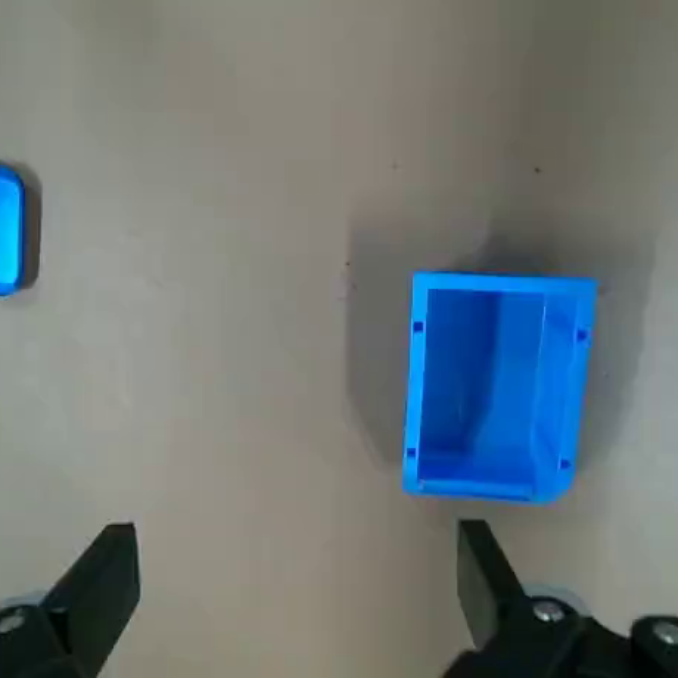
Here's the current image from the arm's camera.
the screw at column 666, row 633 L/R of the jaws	right
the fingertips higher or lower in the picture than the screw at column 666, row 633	higher
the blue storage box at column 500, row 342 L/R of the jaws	right
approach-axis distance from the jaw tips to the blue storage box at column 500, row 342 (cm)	28.9
